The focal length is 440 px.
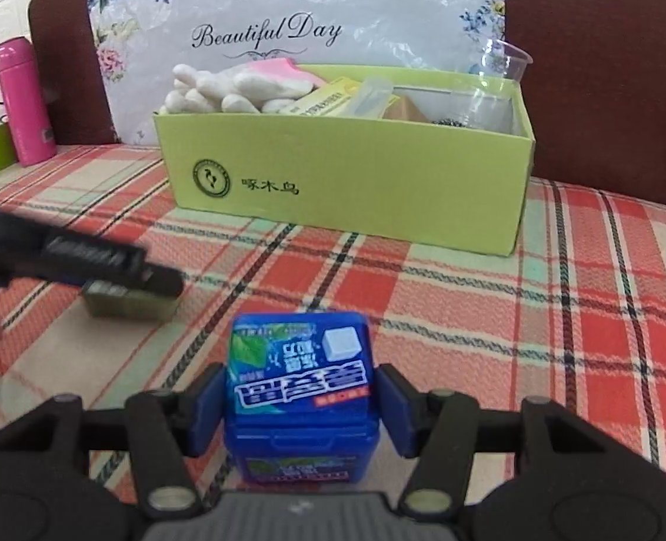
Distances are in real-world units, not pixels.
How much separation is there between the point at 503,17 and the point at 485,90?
73 mm

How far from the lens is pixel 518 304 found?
25.4 cm

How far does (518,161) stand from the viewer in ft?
0.791

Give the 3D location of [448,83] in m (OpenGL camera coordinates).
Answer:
(0.109, 0.171, -0.367)

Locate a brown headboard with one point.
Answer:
(605,51)

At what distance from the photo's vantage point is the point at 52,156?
54.3 centimetres

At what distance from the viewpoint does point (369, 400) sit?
0.122m

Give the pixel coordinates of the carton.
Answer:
(128, 298)

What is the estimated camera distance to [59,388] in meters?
0.206

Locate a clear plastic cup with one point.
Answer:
(505,74)

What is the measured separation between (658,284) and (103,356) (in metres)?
0.374

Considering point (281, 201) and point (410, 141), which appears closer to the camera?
point (410, 141)

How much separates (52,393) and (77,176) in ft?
1.081

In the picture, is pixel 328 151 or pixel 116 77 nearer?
pixel 328 151

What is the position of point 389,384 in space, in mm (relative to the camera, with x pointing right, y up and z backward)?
(15, -31, -115)

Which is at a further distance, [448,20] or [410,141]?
[448,20]

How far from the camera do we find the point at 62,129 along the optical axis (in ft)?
1.847

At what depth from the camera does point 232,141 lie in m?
0.300

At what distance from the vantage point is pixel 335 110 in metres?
0.323

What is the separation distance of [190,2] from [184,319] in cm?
36.1

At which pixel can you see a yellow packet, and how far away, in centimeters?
[328,101], 33.4 centimeters

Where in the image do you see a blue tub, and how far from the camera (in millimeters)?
(302, 392), 122 millimeters
